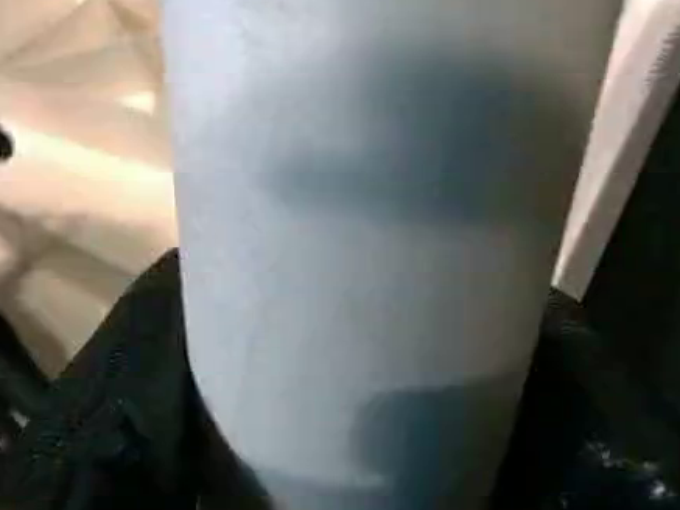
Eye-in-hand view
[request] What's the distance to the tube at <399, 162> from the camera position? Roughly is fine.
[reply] Approx. 2 inches.
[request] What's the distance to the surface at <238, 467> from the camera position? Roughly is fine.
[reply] Approx. 3 inches.
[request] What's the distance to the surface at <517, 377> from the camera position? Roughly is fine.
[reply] Approx. 3 inches.
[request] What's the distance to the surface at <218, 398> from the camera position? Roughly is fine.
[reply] Approx. 3 inches.
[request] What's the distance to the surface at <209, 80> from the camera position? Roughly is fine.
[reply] Approx. 2 inches.
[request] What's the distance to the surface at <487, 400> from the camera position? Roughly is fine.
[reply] Approx. 3 inches.
